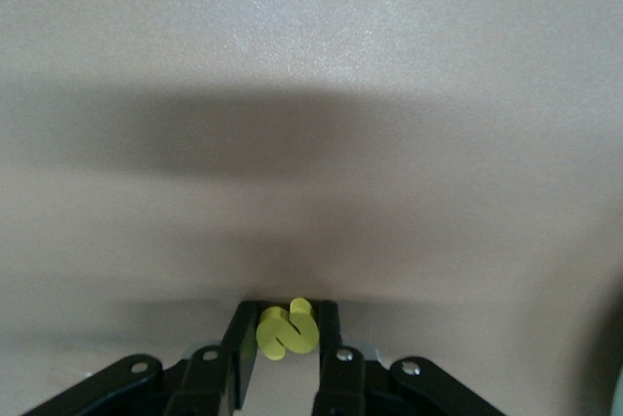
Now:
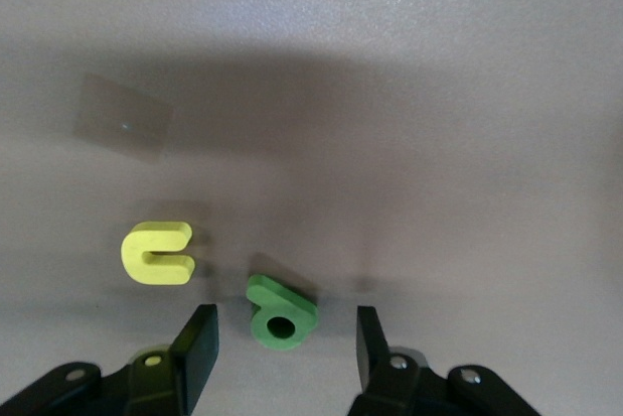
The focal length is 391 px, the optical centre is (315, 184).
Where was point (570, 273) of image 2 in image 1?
out of view
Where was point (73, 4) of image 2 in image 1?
[49, 294]
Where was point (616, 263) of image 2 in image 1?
out of view
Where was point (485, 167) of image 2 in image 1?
hidden
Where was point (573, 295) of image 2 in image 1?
out of view
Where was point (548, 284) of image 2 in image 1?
out of view
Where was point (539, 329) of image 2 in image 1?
out of view
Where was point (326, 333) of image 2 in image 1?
out of view
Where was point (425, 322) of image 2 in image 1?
out of view
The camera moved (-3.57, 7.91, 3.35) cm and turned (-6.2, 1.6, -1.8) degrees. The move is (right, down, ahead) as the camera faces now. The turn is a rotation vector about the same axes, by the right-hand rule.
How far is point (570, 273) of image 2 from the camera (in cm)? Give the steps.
In image 1: out of view, so can't triangulate
Depth ≈ 16.2 cm
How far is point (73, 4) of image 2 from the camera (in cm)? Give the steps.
In image 1: (49, 294)
Lens distortion: small
With the camera's turn undone = (49, 294) rotated by (6.2, -1.6, 1.8) degrees = (36, 243)
Parallax in y = 243 − 4 = 239 px
Pixels from centre = 243 − 184 = 59 px
Depth = (focal length × move down − pixels from centre × move ahead) / parallax = (391 × 7.91 − 59 × 3.35) / 239 = (3092.81 − 197.65) / 239 = 2895.16 / 239 = 12.1 cm
